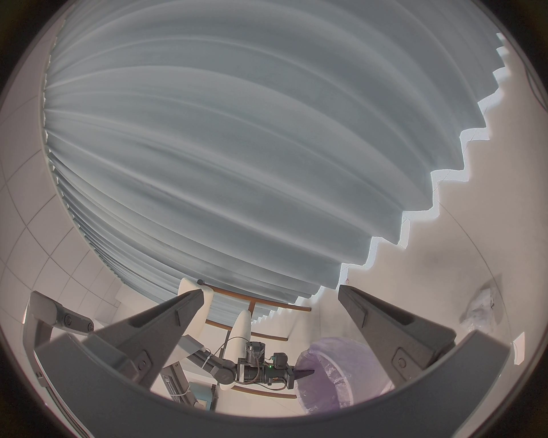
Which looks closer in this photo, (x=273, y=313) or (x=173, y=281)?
(x=173, y=281)

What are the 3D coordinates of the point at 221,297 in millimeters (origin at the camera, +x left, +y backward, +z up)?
(457, -1148, -681)

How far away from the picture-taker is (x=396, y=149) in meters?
0.29

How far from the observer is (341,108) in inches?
10.56

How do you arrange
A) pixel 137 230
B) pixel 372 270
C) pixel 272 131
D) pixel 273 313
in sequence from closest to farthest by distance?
pixel 272 131 < pixel 372 270 < pixel 137 230 < pixel 273 313

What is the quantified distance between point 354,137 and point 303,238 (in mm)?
368

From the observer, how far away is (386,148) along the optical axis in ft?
0.94

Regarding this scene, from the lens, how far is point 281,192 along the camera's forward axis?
521mm

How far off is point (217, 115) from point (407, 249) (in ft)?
2.50

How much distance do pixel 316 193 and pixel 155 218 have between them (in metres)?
0.67

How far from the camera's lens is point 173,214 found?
579 millimetres

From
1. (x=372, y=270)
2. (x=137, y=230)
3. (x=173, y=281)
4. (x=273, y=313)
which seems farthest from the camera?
(x=273, y=313)

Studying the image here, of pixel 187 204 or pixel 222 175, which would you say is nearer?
pixel 222 175

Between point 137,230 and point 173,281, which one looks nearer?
point 137,230

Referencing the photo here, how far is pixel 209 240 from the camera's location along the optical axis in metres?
0.60

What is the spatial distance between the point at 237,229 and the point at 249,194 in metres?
0.20

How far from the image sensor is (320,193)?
15.46 inches

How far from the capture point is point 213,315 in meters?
1.72

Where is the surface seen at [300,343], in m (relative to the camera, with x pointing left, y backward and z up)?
(-0.168, -0.754, -0.790)

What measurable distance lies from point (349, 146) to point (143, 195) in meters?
0.84

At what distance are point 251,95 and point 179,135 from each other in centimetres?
23.3

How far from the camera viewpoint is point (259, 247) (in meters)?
0.64

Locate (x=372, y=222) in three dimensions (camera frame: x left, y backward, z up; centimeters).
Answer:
(-32.5, -43.1, -1.2)
